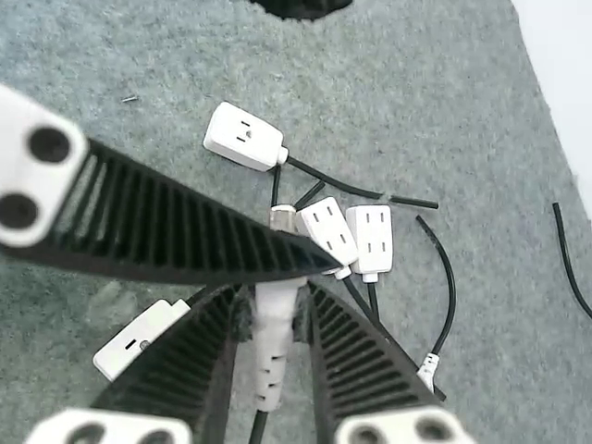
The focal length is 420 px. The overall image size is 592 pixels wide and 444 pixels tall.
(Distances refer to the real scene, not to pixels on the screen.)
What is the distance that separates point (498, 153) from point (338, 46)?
0.594ft

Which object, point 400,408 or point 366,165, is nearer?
point 400,408

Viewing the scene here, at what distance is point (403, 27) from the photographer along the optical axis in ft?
1.245

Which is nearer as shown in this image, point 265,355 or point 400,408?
point 400,408

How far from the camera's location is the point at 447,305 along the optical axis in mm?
341

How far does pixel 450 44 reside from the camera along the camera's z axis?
39.9 cm

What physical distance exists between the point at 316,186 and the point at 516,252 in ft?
0.670

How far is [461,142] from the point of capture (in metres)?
0.380

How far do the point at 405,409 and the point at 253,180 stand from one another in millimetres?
234

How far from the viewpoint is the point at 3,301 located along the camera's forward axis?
9.00 inches

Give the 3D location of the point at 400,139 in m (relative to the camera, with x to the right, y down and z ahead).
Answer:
(0.080, -0.071, 0.354)

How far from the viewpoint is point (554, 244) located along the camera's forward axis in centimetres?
40.2

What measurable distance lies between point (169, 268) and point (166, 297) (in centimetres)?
19.5

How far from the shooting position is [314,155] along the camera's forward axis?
31.9cm

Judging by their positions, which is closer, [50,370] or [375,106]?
[50,370]

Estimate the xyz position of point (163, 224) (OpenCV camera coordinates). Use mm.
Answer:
(-27, 0, 80)

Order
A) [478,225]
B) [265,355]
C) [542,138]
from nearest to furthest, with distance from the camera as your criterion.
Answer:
[265,355], [478,225], [542,138]

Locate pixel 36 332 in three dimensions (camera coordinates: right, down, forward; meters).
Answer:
(-0.149, 0.061, 0.231)

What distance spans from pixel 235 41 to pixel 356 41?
0.350 feet

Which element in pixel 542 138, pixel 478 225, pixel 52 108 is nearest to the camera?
pixel 52 108

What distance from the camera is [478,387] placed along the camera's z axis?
1.111 ft

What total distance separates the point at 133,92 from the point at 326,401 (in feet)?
0.838

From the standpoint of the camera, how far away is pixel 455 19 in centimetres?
40.8
